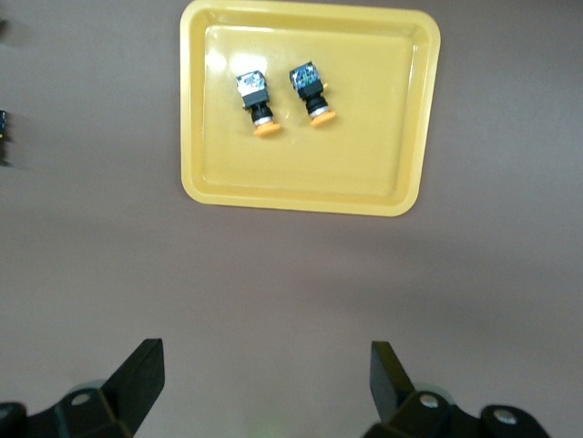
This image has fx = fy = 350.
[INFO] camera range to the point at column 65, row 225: 54 cm
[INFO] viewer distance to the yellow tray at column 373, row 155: 51 cm
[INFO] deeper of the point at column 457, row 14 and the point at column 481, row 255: the point at column 481, row 255
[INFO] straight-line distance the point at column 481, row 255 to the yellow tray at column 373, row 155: 23 cm
